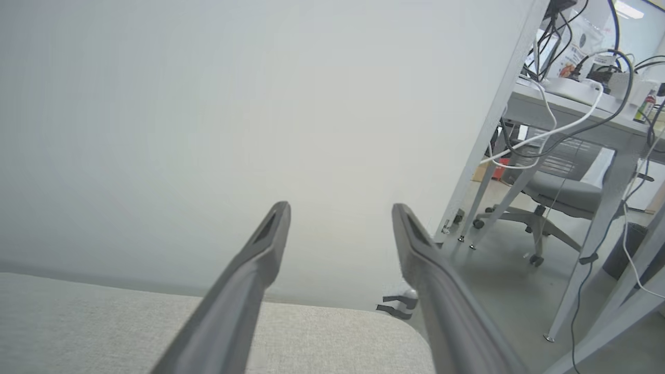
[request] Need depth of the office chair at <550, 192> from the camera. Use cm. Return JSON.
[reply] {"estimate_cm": 132}
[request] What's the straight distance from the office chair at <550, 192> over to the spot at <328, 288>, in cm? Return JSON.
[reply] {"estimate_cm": 138}
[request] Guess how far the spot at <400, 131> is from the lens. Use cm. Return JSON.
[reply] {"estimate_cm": 48}
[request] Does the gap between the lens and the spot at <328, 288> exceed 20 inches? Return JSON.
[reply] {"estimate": true}
